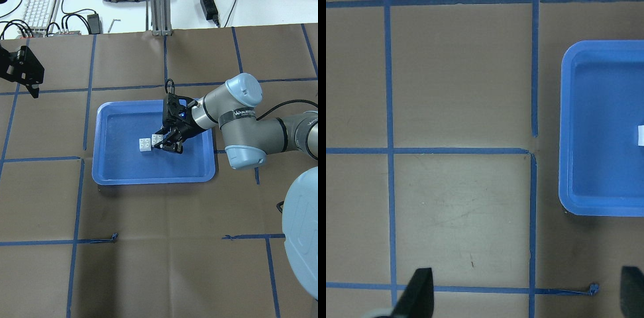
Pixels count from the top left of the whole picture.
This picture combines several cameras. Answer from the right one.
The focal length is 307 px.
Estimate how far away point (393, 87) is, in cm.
51.2
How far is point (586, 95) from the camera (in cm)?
49.5
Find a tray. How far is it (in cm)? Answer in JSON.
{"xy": [609, 93], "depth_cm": 49.3}
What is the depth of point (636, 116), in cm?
49.4
